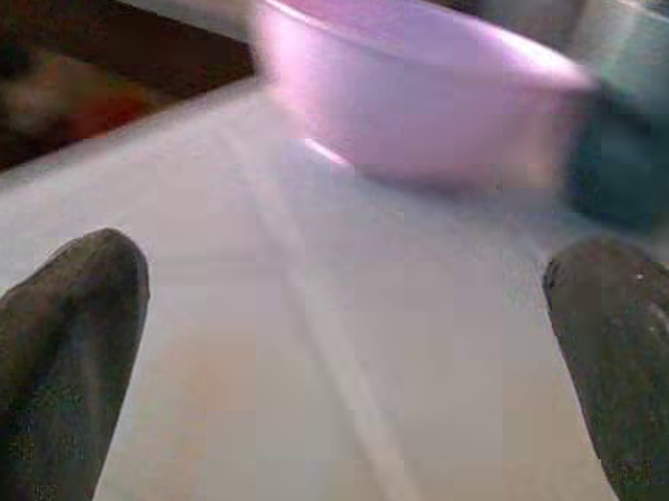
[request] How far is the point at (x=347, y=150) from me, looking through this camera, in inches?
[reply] About 9.8 inches
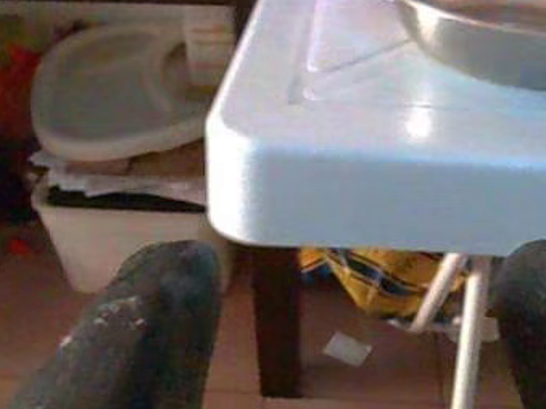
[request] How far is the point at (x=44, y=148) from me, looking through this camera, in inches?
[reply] About 43.6 inches
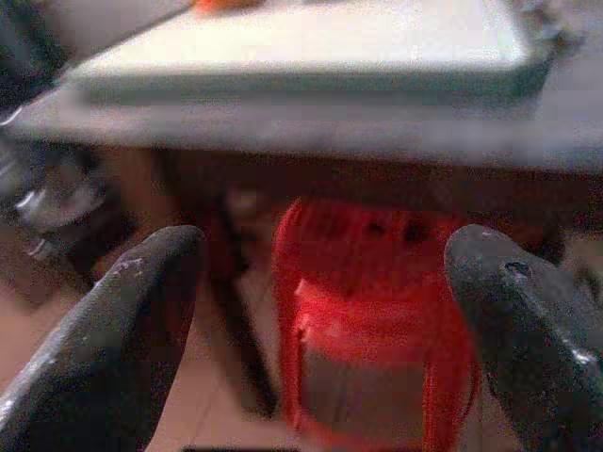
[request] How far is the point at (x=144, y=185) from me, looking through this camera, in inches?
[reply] About 13.4 inches
